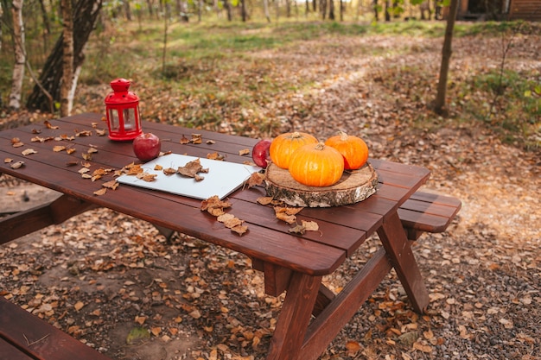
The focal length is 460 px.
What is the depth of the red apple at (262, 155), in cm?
245.7
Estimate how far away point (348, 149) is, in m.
2.227
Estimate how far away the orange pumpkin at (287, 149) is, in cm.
225.2
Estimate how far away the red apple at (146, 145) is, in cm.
261.1
